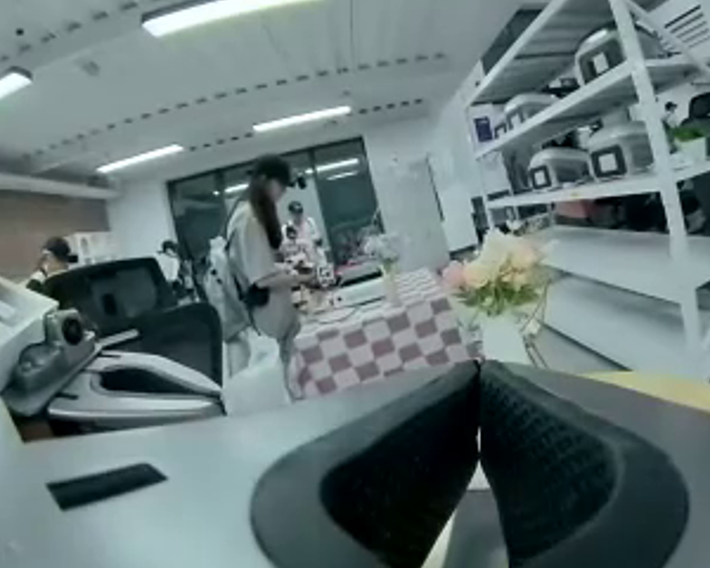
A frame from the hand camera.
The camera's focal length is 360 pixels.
Nearer to camera: the spot at pixel (190, 332), or the spot at pixel (313, 88)? It looks like the spot at pixel (190, 332) is nearer.
What distance separates the spot at pixel (557, 320) from the camera? Approximately 2.19 m.
Depth estimate for the spot at pixel (706, 244), please. The camera is 1.14 m from the spot at pixel (706, 244).
At what distance from the camera does the spot at pixel (259, 50) appear? Somewhere near 3.06 m.
What's the distance from my viewpoint to the spot at pixel (706, 114)? 1.45 m or so.
How much distance separates the camera from the spot at pixel (434, 162)? The camera is 4.84 m from the spot at pixel (434, 162).
What is the direct line distance between the spot at pixel (557, 320) and the spot at pixel (434, 162)? Somewhere around 3.34 m.
How far apart are the spot at pixel (706, 114) and the spot at pixel (259, 50) in real space, point to point? I'd say 3.88 m.
